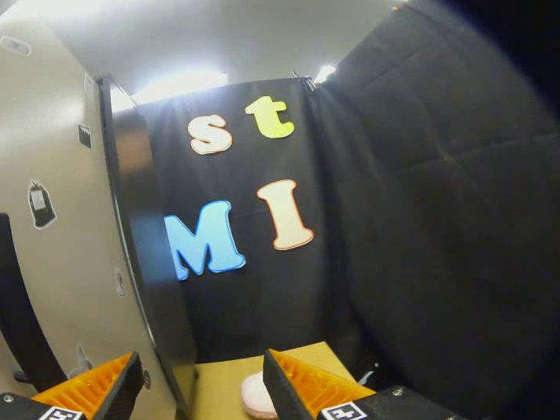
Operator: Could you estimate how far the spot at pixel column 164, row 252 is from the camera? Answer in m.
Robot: 0.554 m or so.
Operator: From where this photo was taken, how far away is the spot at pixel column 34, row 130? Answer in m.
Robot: Approximately 0.151 m.
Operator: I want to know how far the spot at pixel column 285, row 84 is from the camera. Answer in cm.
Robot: Close to 133.6 cm.
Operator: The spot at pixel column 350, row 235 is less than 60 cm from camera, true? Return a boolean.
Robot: False
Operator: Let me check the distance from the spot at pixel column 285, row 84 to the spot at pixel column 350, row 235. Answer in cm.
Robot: ~100.8 cm
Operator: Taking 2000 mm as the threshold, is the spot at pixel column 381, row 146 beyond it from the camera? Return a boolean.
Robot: False
